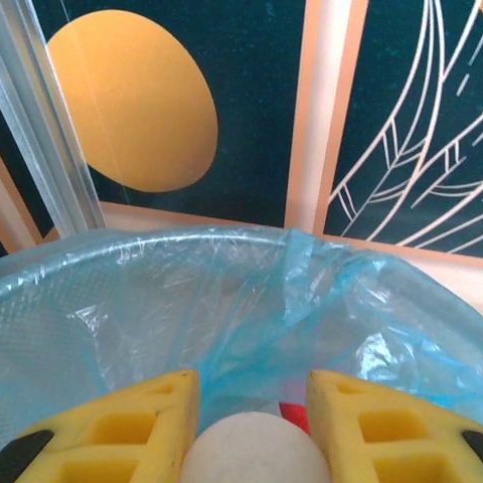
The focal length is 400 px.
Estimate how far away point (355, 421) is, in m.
0.068
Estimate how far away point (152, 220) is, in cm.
46.7
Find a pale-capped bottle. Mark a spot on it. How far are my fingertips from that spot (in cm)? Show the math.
Where the fingertips would meet: pixel (248, 388), depth ~ 9.4 cm
Pale-capped bottle: pixel (255, 453), depth ~ 7.0 cm
Forward = object depth - fingertip depth = 7.0 - 9.4 = -2.4 cm
Right of the fingertips ~ 0.1 cm
Down from the fingertips ~ 0.3 cm
Straight-line distance = sqrt(forward**2 + right**2 + down**2) = sqrt((-2.4)**2 + 0.1**2 + 0.3**2) = 2.4 cm
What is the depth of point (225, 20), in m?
0.293
